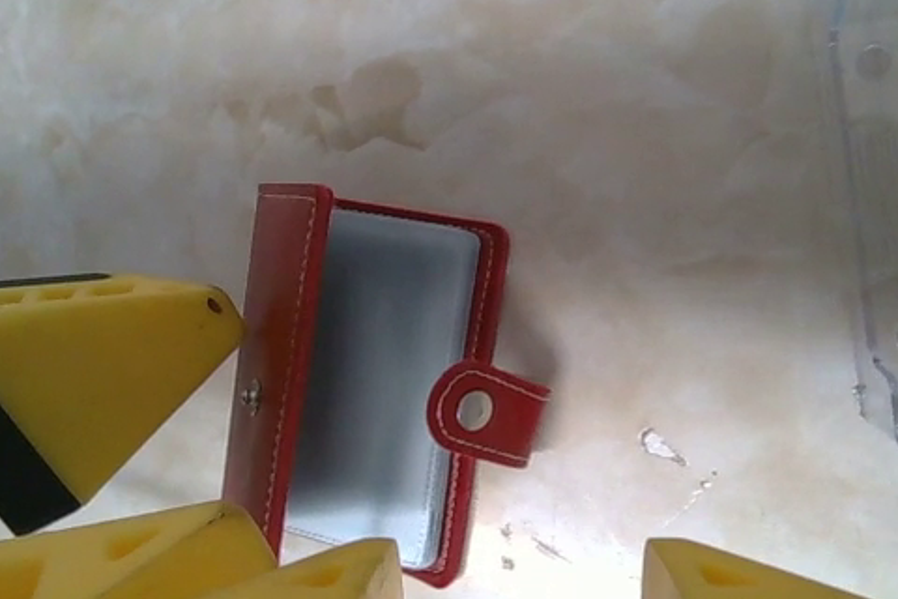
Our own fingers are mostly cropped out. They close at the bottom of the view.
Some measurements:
| forward reach from the jaw tips to the red wallet | 0.112 m |
| TCP correction for the red cover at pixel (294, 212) | 0.050 m to the left; 0.017 m up |
| hand lateral shift for the red wallet | 0.042 m to the left |
